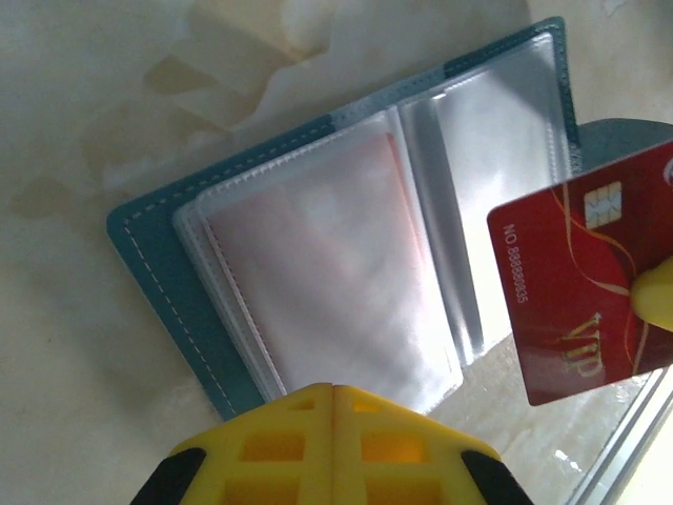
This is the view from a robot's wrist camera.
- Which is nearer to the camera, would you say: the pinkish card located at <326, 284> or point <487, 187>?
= pinkish card located at <326, 284>
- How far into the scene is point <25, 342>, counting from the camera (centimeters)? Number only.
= 8.5
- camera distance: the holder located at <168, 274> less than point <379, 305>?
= Yes.
